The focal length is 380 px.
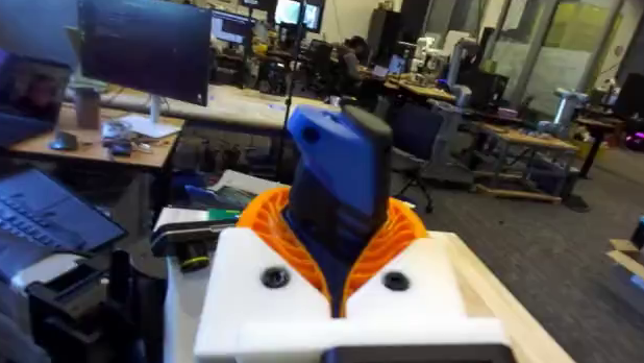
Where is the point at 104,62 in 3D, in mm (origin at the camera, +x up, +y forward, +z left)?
(524, 1685, 951)

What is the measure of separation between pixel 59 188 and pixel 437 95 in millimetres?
4523

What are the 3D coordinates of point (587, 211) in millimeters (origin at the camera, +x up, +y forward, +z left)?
(-353, 4454, -3151)

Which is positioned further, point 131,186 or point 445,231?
point 445,231

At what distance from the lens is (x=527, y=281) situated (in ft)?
8.92

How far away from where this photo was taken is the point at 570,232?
375.5cm

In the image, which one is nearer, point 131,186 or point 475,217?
point 131,186

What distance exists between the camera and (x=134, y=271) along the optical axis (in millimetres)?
266

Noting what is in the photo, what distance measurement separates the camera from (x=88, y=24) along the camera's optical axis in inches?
64.83

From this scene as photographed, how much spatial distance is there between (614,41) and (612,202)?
2.36m

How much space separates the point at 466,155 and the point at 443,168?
56.8cm

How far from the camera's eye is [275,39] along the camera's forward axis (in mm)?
5029

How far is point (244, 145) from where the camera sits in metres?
3.58

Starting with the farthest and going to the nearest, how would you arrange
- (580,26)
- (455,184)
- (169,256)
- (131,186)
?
(580,26)
(455,184)
(131,186)
(169,256)

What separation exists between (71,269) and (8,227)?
0.48 metres

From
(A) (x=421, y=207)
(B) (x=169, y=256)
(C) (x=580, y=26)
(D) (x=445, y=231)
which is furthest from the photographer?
(C) (x=580, y=26)

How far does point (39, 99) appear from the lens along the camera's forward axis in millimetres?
1504

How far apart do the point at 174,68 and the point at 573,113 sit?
15.606 feet

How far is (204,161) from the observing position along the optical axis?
3187mm

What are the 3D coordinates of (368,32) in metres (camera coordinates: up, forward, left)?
(2.425, 6.178, -0.757)

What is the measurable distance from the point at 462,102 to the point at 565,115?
1272 mm

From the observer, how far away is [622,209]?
4.80 m
